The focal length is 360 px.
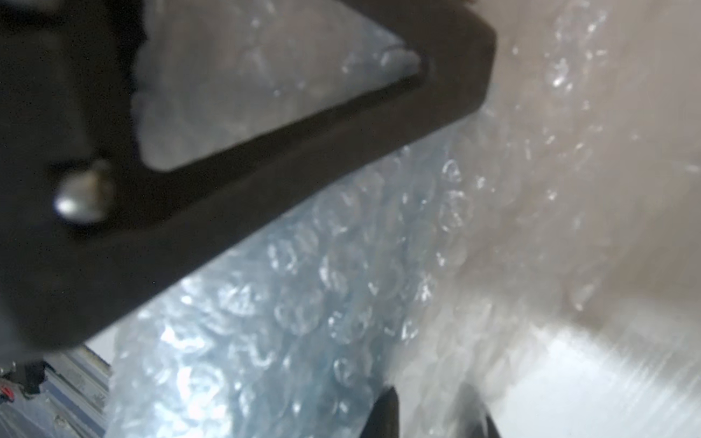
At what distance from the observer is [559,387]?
11.2 cm

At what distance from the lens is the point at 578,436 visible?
0.113 meters

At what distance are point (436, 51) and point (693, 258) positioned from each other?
0.279 ft

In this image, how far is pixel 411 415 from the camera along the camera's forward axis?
0.370 ft

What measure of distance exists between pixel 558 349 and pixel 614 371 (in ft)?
0.058

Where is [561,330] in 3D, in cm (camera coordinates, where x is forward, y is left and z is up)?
(10.3, -6.5, -3.2)

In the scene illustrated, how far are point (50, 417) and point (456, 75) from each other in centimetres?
42.2

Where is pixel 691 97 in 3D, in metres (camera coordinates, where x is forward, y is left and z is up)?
(0.069, -0.078, 0.026)

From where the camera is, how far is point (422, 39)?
0.062 m

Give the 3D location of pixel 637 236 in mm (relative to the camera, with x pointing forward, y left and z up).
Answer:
(84, -76, -5)

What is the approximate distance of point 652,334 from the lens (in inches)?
3.62

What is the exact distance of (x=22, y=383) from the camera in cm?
34.6

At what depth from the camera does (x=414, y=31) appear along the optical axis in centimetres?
6.1

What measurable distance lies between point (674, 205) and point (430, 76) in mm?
71

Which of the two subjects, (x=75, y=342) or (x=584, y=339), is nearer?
(x=75, y=342)

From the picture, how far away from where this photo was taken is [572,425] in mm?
113

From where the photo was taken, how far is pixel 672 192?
0.077m

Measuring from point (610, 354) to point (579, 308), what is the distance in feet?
0.061
